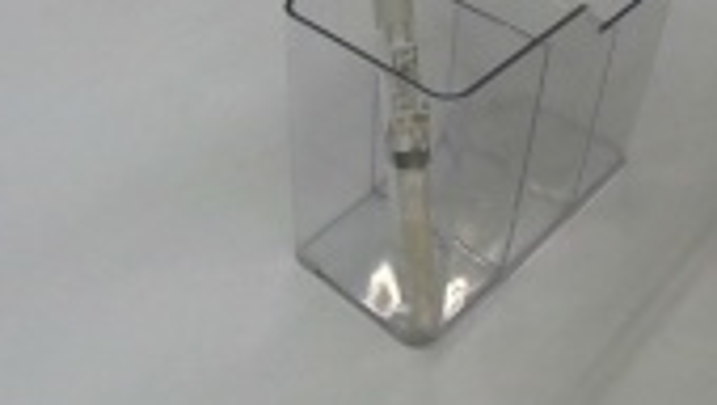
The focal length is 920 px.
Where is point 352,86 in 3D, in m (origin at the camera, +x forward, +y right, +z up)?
(0.240, -0.002, 0.031)

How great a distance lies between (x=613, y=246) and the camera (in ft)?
1.065

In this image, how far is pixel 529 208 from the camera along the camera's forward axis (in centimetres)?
29.9

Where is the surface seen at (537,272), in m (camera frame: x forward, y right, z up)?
(0.316, 0.061, -0.023)

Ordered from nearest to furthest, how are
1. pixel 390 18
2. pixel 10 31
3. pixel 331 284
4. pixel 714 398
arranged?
pixel 390 18
pixel 714 398
pixel 331 284
pixel 10 31

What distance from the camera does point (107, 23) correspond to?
1.361 feet

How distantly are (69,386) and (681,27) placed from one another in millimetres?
303

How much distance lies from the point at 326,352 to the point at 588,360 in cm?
8.1

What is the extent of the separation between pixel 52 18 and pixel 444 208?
248 millimetres

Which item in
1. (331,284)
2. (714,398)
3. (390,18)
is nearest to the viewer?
(390,18)

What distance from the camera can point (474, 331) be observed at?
0.984 ft

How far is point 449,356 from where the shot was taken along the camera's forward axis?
29.3 centimetres

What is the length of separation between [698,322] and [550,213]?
5.8cm

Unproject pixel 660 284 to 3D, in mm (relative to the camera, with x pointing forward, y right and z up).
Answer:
(313, 101, -27)

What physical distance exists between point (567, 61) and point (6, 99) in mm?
237

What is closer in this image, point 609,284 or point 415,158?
point 415,158

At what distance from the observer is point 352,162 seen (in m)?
0.260

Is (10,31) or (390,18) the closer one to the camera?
(390,18)

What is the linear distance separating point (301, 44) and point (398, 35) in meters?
0.033

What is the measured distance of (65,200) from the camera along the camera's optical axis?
0.337 metres

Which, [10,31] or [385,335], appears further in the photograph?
[10,31]

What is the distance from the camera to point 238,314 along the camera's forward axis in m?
0.303

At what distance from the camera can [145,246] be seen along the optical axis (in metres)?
0.322
